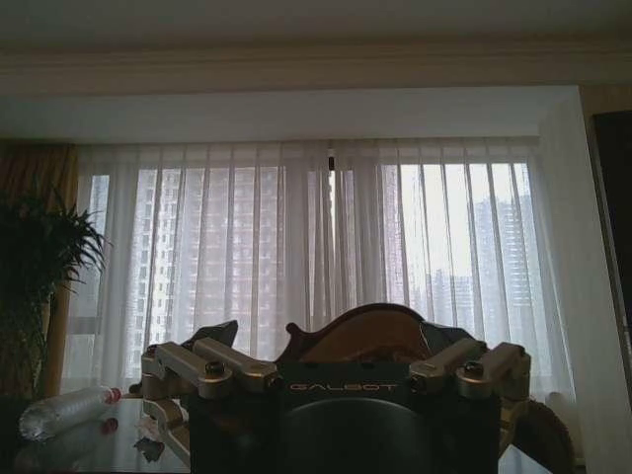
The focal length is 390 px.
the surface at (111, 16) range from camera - 1.93 metres
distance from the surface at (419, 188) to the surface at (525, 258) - 0.93 metres
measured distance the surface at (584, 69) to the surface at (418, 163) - 1.18 metres
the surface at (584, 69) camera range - 2.10 metres
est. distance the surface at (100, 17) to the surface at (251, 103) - 0.86 metres
